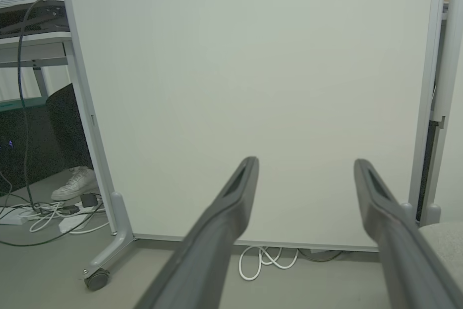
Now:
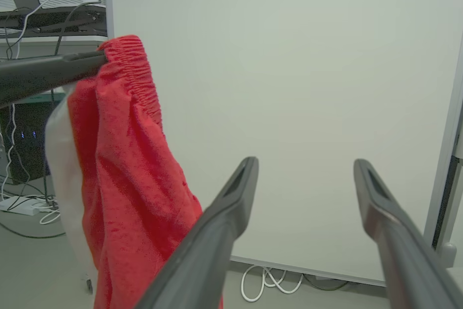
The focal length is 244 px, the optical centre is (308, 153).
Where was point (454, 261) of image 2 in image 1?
[439, 219]
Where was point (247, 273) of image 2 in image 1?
[244, 255]
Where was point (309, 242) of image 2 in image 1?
[300, 218]
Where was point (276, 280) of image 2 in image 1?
[273, 258]
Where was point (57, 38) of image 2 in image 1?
[18, 38]
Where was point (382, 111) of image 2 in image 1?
[359, 81]
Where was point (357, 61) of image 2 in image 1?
[329, 33]
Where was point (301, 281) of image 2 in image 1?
[297, 256]
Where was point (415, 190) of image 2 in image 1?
[397, 156]
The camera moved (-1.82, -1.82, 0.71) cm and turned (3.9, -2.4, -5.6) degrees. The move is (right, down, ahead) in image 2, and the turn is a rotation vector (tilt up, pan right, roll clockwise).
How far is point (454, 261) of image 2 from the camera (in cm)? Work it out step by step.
Same point in image 1: (439, 219)
Lens distortion: small
With the camera's turn undone = (439, 219) rotated by (-3.9, 2.4, 5.6) degrees = (447, 253)
Parallax in y = 253 - 261 = -8 px, too small to triangulate
Depth by eye ≈ 68.9 cm
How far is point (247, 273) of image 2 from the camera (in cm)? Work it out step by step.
Same point in image 1: (244, 255)
Lens distortion: small
With the camera's turn undone = (244, 255) rotated by (-3.9, 2.4, 5.6) degrees = (242, 267)
Parallax in y = 267 - 273 = -6 px, too small to triangulate
Depth by eye ≈ 84.1 cm
